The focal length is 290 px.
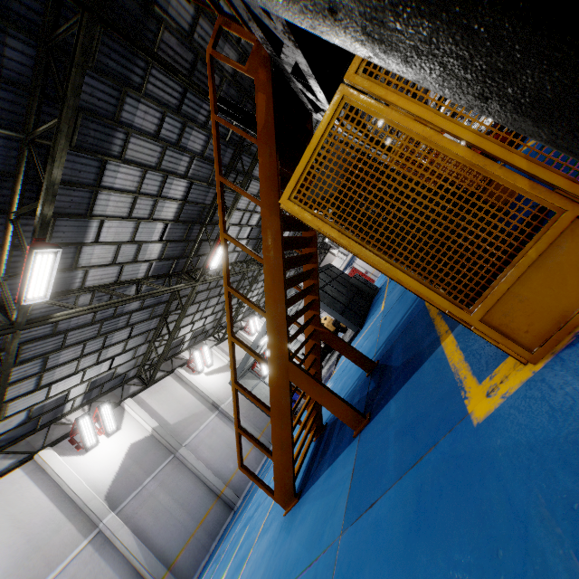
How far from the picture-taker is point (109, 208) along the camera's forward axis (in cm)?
929

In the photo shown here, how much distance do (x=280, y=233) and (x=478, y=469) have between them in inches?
141

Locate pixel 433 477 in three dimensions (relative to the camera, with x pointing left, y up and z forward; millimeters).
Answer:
(-1116, -1451, 2238)

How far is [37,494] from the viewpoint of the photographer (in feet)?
36.0

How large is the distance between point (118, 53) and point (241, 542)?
1272 centimetres

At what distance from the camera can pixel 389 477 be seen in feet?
9.34

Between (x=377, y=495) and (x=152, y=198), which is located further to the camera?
(x=152, y=198)

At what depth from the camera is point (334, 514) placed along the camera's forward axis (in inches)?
136

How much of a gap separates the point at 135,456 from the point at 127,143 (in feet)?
44.5

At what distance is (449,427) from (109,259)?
11.5m

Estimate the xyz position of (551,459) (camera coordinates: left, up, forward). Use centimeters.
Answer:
(-135, -87, 149)

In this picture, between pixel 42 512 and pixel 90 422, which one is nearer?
pixel 42 512

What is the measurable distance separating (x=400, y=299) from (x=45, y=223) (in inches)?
389

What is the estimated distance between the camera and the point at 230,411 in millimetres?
18562

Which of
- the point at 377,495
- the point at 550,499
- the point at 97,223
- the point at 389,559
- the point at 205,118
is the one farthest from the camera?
the point at 205,118

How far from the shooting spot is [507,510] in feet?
5.01

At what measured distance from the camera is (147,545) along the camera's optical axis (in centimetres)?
1136

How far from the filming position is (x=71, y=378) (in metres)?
12.7

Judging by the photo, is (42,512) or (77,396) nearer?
(42,512)

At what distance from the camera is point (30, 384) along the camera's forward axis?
35.8 feet

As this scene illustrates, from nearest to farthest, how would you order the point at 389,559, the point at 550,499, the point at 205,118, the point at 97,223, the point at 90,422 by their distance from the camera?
the point at 550,499 < the point at 389,559 < the point at 97,223 < the point at 205,118 < the point at 90,422

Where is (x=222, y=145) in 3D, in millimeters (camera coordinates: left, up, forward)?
(2785, 5962, 11961)

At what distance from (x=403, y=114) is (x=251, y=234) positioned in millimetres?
17953
